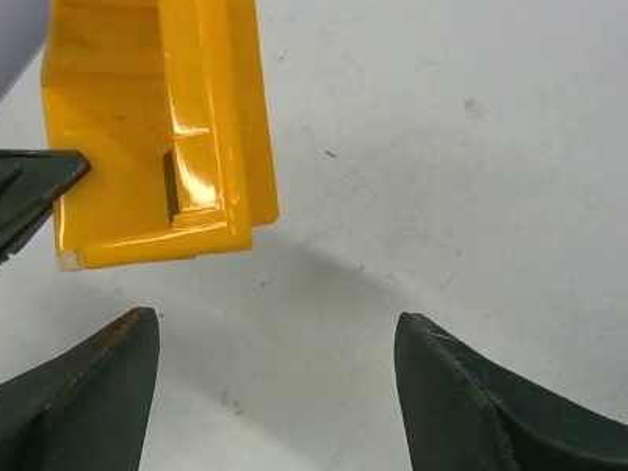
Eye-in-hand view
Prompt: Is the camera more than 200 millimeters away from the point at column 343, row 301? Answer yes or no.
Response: yes

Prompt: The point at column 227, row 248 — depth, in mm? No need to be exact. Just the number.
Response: 221

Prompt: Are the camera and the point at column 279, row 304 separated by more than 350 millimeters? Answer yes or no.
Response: yes

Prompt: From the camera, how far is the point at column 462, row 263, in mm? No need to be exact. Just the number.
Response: 490

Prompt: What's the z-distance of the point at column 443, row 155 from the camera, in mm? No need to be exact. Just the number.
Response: 528

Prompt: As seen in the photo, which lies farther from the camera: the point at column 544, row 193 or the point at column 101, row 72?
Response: point at column 544, row 193

